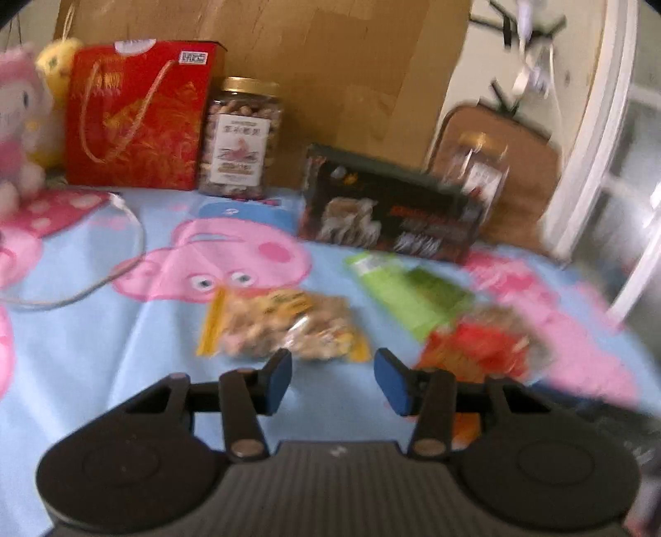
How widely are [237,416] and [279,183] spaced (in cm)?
45.8

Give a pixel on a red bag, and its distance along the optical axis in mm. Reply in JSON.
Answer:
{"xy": [475, 351], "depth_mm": 192}

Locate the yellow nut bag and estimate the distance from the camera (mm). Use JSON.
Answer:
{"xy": [281, 326], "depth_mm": 162}

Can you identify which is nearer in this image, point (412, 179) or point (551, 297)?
point (412, 179)

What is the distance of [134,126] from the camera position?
27.0 cm

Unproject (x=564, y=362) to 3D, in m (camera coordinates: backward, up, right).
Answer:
(-0.232, -0.075, 0.217)

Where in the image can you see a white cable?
(142, 238)

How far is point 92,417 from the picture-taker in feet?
0.32

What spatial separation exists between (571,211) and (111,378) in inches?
34.44

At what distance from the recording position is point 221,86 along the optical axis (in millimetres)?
286

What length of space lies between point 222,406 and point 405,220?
10.25 inches

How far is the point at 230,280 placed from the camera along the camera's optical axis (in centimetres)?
21.0

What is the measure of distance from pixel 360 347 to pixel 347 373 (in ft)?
0.06

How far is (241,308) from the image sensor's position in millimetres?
166

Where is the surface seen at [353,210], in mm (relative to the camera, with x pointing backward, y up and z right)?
(-282, 69, 14)

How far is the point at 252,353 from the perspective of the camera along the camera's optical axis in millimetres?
154

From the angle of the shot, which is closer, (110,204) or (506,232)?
(110,204)

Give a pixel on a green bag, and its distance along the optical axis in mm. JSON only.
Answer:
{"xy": [407, 295], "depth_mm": 239}

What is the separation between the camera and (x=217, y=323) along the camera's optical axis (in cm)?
16.1

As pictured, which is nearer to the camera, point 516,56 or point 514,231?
point 516,56

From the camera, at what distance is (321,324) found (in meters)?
0.17
